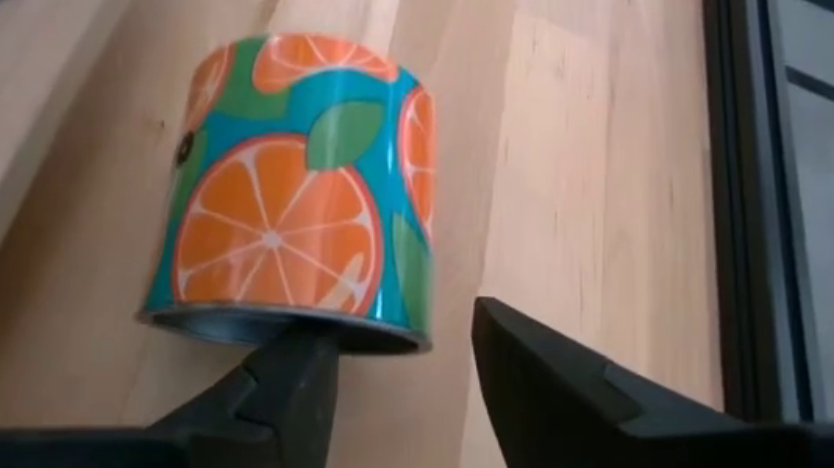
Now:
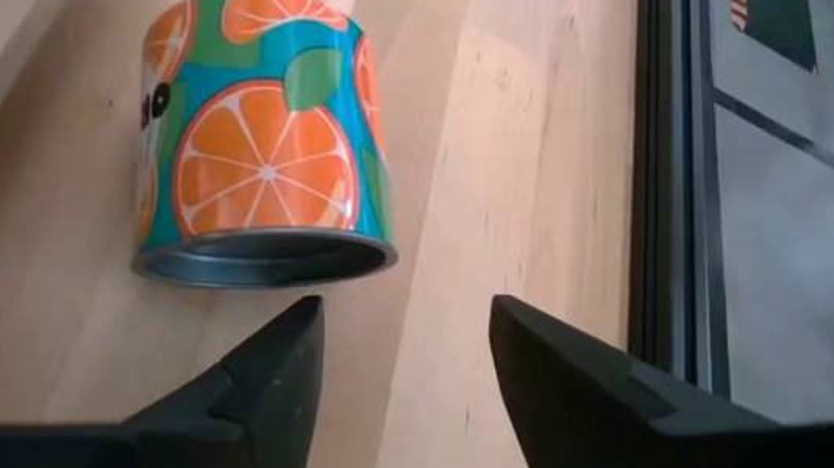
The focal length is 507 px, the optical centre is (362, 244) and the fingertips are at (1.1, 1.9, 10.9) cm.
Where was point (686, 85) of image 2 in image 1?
[767, 58]
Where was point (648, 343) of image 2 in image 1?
[746, 343]
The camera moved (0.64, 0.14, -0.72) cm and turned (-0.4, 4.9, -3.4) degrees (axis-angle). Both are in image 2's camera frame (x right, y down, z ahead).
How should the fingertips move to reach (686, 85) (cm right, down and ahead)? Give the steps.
In image 1: (767, 58)
Lens distortion: small
Corrected for the turn = (767, 58) rotated by (0.4, -4.9, 3.4) degrees = (711, 87)
Shift in x = 711 − 686 = 25 px
Pixels from centre = 711 − 362 = 349 px
Depth = (focal length × move right − pixels from centre × move ahead) / shift = (507 × 0.64 − 349 × (-0.72)) / 25 = (324.48 − (-251.28)) / 25 = 575.76 / 25 = 23.0 cm
Right of the camera ≈ 14.9 cm
Down from the camera ≈ -7.3 cm
Offset = (right, down, depth) − fingertips = (14.9, -7.3, 23.0) − (1.1, 1.9, 10.9) = (13.8, -9.2, 12.1) cm
Between the fingers? no
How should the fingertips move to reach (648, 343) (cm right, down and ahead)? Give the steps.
In image 1: (746, 343)
Lens distortion: small
Corrected for the turn = (746, 343) rotated by (0.4, -4.9, 3.4) degrees = (675, 354)
Shift in x = 675 − 648 = 27 px
Pixels from centre = 675 − 362 = 313 px
Depth = (focal length × move right − pixels from centre × move ahead) / shift = (507 × 0.64 − 313 × (-0.72)) / 27 = (324.48 − (-225.36)) / 27 = 549.84 / 27 = 20.4 cm
Right of the camera ≈ 11.7 cm
Down from the camera ≈ 4.0 cm
Offset = (right, down, depth) − fingertips = (11.7, 4.0, 20.4) − (1.1, 1.9, 10.9) = (10.6, 2.1, 9.5) cm
Between the fingers? no
